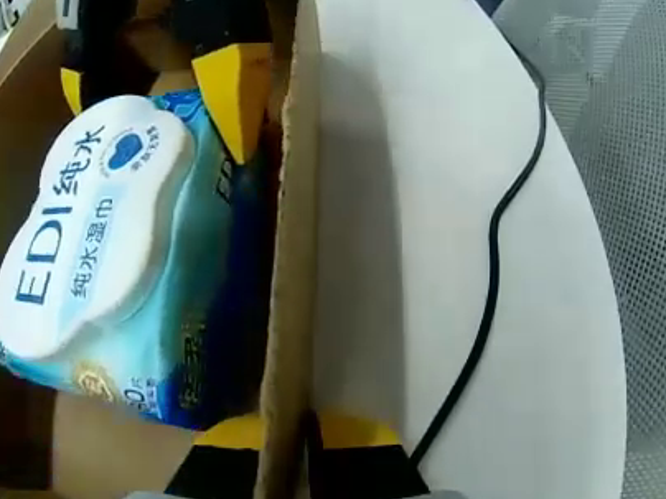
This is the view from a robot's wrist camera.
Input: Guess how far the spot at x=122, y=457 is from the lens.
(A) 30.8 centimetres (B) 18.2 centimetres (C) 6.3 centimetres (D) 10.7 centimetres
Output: D
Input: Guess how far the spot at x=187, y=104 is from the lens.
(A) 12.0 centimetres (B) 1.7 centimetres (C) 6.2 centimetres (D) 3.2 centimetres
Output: A
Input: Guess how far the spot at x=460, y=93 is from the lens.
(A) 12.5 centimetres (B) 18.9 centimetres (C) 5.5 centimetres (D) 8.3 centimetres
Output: B
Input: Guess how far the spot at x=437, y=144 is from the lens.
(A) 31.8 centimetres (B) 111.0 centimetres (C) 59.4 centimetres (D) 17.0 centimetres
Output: D
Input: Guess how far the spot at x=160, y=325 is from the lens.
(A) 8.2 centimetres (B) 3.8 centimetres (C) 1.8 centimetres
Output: A
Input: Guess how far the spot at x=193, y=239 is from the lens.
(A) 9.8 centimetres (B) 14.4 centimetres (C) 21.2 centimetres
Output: A
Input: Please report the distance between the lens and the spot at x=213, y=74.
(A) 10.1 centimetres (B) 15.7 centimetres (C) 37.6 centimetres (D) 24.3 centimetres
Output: A
